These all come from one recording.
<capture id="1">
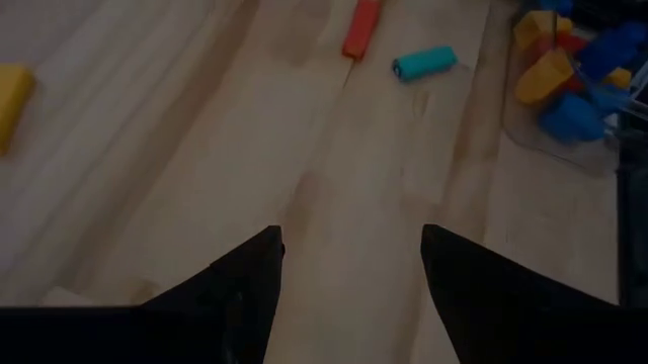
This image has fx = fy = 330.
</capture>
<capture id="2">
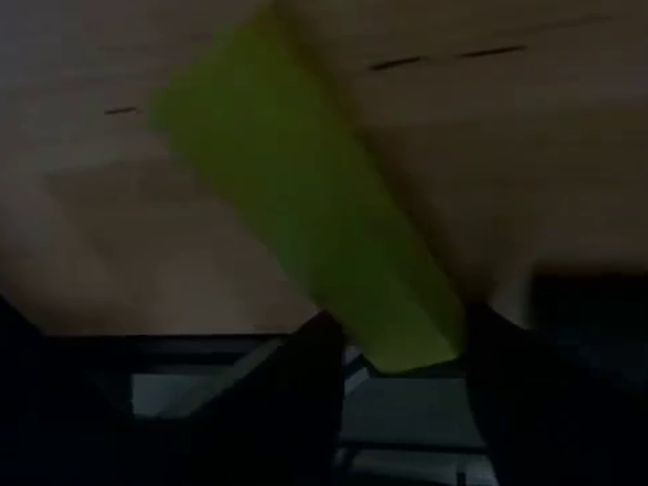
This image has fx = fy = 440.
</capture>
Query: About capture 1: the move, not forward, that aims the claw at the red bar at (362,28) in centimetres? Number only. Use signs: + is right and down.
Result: +2.9, -9.6
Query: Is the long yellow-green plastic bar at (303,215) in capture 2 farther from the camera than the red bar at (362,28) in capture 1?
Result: No
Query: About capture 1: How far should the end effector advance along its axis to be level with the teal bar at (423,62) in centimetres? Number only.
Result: 29.2
